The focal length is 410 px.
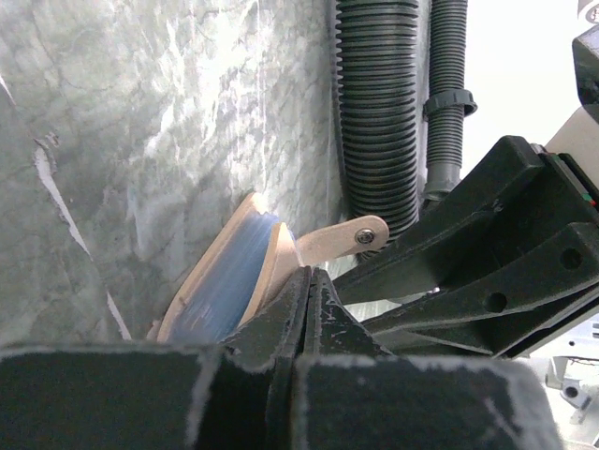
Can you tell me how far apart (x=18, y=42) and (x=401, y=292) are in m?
0.184

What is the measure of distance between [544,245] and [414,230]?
0.057m

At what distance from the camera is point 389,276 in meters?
0.196

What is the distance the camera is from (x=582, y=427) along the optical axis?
0.761 meters

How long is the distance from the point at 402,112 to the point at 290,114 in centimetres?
7.8

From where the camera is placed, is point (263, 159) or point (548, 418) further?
point (263, 159)

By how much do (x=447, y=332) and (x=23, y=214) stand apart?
169mm

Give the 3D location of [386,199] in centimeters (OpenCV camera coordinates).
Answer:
(5.9, -1.7, 27.0)

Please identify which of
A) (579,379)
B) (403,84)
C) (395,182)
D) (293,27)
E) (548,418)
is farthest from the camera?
(579,379)

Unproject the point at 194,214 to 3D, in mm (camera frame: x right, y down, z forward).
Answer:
(-36, -4, 142)

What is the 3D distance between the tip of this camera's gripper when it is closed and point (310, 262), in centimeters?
6.1

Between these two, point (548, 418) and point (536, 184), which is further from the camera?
point (536, 184)

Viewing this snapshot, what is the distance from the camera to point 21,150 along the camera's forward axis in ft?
0.298

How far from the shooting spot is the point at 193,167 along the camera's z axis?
0.457ft

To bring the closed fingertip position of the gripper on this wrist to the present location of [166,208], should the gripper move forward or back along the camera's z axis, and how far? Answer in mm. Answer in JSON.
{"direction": "back", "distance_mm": 19}

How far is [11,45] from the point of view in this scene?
0.088 m

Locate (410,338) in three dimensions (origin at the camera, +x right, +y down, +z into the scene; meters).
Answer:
(0.053, 0.054, 0.187)

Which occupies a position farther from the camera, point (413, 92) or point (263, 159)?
point (413, 92)

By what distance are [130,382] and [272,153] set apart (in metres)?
0.159

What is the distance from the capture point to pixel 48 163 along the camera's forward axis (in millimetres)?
96

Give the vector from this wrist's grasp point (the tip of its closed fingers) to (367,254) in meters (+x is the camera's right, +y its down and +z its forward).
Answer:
(0.047, 0.004, 0.157)

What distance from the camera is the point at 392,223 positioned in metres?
0.280

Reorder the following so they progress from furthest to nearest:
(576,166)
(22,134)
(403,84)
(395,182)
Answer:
(395,182) > (403,84) > (576,166) > (22,134)

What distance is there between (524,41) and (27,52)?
0.656m

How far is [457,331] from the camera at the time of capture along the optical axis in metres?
0.187

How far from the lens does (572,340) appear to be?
1.388ft

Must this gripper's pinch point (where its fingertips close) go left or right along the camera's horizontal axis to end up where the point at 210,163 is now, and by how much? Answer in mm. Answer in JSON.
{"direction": "left", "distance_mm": 37}
